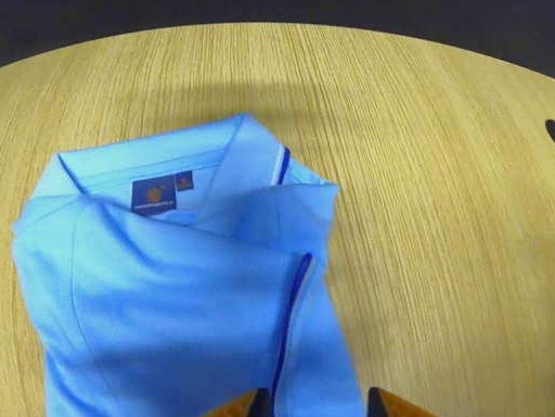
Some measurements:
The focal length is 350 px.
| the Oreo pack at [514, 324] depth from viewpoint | No Oreo pack in this image. |
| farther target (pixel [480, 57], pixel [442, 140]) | Pixel [480, 57]. |
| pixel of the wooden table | [494, 301] |
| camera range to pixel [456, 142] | 27.2 cm. |
